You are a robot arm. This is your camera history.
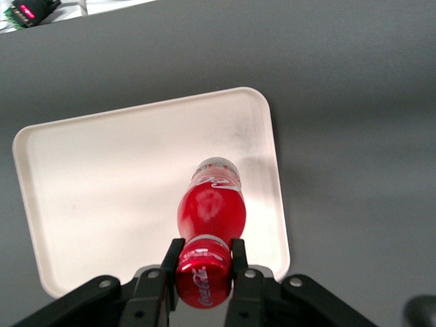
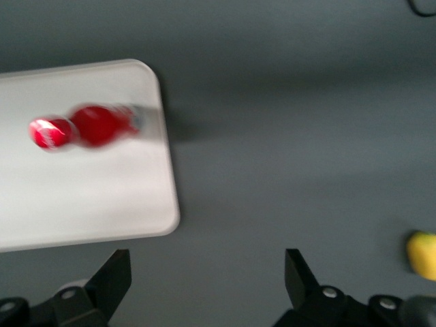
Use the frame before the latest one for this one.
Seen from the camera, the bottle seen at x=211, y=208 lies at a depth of 0.17m.
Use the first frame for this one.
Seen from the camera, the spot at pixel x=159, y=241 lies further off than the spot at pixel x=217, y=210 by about 0.21m.
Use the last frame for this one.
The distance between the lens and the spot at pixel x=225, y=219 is 0.42m.
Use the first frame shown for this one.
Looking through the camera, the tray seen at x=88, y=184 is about 0.38m away.
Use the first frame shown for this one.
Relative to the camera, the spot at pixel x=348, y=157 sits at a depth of 0.34m.
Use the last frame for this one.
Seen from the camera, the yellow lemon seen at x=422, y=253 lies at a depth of 0.40m.
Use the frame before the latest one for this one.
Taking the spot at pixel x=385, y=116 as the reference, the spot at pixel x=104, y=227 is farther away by 0.05m.
